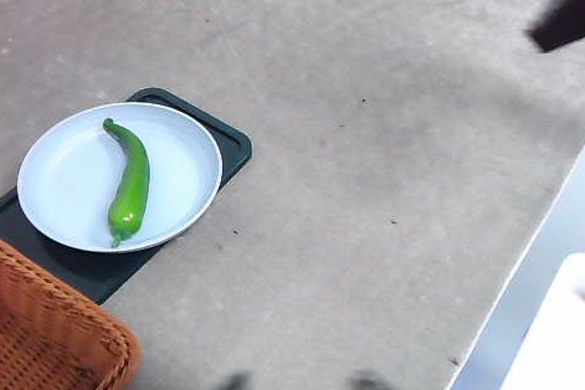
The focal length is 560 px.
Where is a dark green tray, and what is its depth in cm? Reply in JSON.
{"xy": [96, 275], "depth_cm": 53.6}
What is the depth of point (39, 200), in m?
0.57
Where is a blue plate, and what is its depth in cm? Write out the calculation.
Pixel: (71, 170)
Edges: (18, 178), (220, 178)
Size in pixels = 220 − 18 = 202 px
True size ≈ 20.1 cm
Depth = focal length × true size / size in pixels = 560 × 20.1 / 202 = 55.7 cm
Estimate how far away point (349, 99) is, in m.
0.69
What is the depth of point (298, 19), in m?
0.77
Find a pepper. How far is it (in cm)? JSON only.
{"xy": [126, 213], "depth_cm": 55.1}
